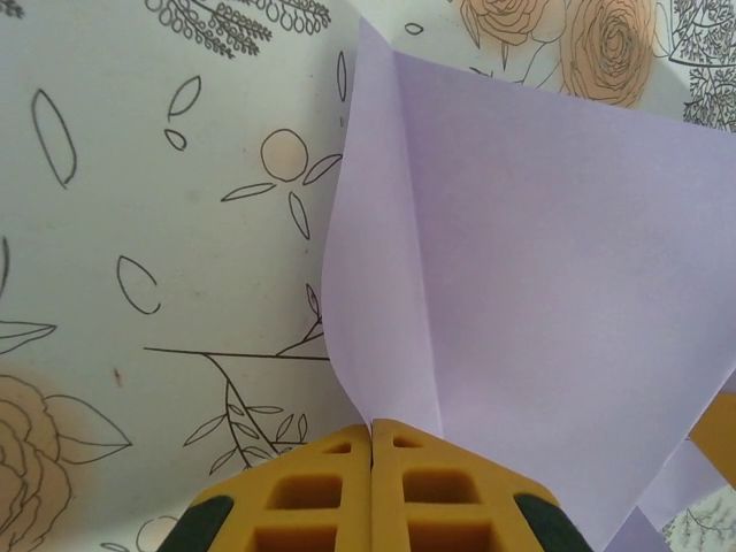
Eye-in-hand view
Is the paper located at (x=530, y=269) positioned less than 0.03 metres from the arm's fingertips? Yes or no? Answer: No.
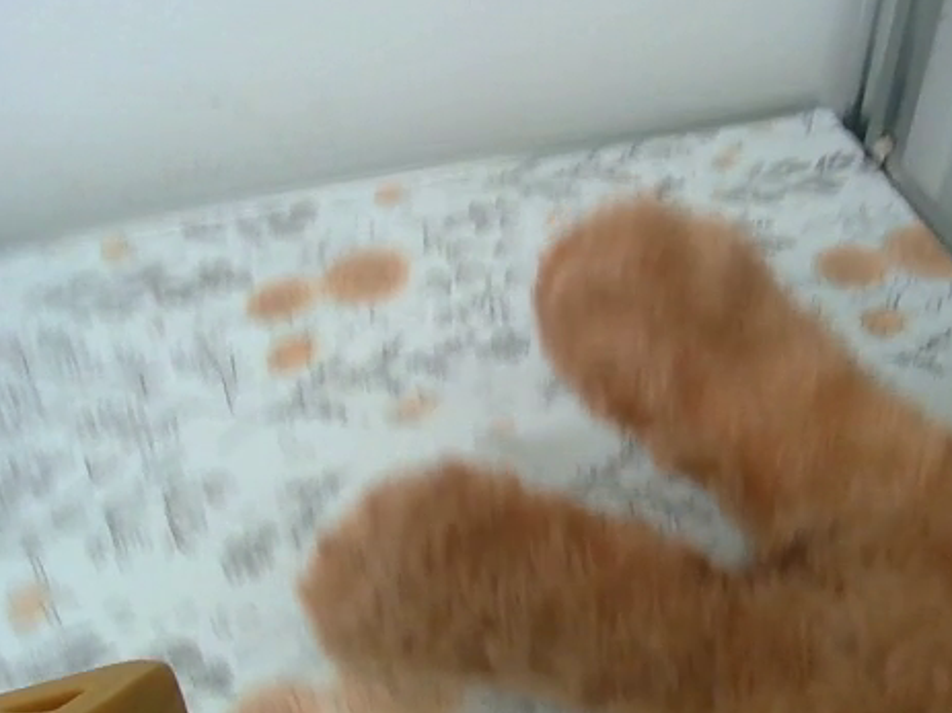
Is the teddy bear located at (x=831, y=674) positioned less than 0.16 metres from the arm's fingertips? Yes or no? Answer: Yes.
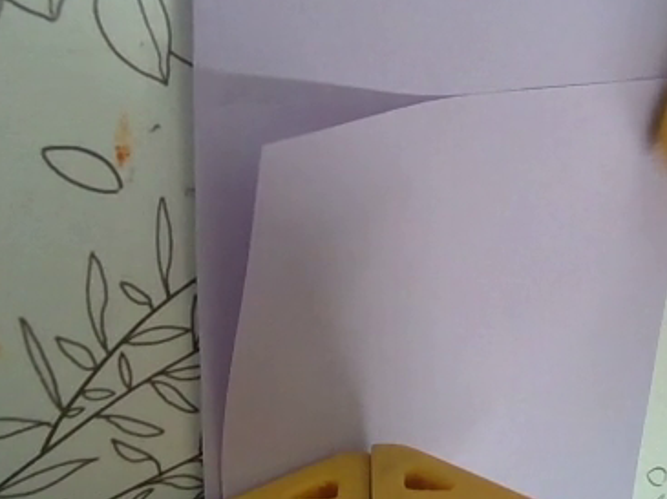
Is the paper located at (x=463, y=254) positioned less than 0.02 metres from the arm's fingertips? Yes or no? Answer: No.
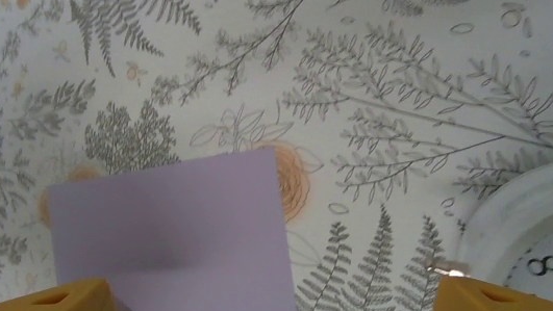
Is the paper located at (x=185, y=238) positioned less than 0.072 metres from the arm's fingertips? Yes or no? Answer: No.
